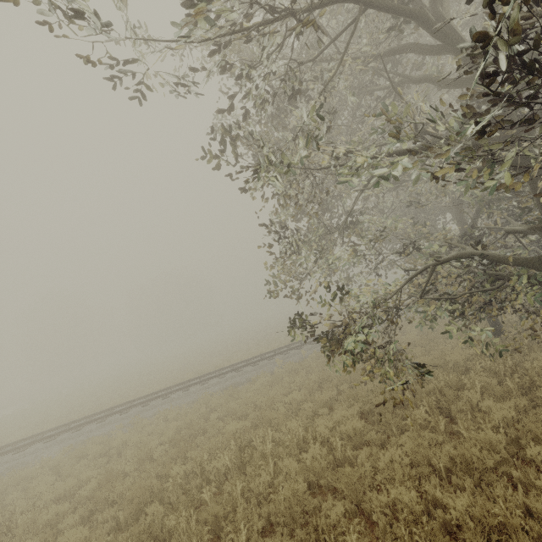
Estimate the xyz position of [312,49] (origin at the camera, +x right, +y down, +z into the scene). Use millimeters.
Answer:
(1306, -7042, 8617)

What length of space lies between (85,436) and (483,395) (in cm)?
1633

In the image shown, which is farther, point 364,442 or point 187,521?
point 364,442

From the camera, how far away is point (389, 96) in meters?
8.57

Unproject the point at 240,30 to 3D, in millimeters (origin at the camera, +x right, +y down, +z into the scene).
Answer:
(-449, -3589, 4051)

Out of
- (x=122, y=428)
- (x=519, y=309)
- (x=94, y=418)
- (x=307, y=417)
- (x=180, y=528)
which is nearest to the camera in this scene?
(x=180, y=528)

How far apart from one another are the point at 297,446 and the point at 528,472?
4763 mm

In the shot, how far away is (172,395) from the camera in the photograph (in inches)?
614

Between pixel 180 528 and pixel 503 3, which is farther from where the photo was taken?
pixel 180 528

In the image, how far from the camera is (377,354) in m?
5.99

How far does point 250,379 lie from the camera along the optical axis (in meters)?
15.3

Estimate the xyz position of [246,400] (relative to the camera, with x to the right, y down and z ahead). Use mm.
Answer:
(-1053, 5443, 11422)

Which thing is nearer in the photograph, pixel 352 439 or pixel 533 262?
pixel 533 262

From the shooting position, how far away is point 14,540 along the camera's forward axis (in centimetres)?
635

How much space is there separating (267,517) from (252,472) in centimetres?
100

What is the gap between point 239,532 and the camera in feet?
15.5

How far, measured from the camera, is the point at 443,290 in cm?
764

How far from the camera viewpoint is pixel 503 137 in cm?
582

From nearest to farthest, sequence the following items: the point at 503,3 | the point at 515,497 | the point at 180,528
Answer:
the point at 503,3 → the point at 515,497 → the point at 180,528

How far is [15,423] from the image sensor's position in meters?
21.9
